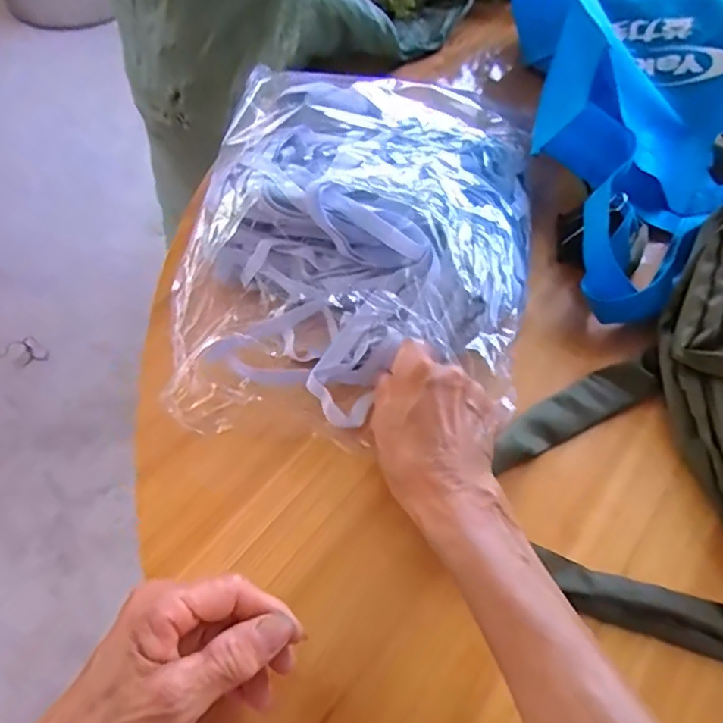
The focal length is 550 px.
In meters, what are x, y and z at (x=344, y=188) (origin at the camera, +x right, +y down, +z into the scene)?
(-0.012, -0.118, 0.373)

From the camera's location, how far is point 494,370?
33.8 cm

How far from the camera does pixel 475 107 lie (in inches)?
19.29

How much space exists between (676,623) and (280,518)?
0.233m

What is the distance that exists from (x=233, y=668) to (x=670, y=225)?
1.568ft

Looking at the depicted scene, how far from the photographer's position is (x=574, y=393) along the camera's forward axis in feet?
1.247

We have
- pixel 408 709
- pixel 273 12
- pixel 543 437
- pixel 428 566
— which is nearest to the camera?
pixel 408 709

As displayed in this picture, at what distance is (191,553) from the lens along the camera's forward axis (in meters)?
0.328

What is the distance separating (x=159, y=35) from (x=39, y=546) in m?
0.919

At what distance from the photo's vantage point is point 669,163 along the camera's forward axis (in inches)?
19.35

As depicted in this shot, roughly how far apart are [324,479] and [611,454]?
0.639 ft

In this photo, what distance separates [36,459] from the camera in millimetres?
1145

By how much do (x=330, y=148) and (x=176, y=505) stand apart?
0.271m

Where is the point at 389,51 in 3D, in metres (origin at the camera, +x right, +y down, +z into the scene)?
(0.030, -0.329, 0.584)

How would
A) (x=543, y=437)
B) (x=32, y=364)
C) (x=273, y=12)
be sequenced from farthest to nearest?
(x=32, y=364), (x=273, y=12), (x=543, y=437)

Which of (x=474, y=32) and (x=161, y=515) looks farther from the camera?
(x=474, y=32)

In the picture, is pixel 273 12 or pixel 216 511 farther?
pixel 273 12

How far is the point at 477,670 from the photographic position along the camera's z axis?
0.985ft

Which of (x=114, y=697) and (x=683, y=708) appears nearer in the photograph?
(x=114, y=697)

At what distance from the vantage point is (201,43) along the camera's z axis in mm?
588

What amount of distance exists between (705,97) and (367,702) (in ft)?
1.911

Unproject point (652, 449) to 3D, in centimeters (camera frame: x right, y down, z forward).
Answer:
(19.9, 6.0, 37.6)

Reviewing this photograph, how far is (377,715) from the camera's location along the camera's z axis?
0.288m
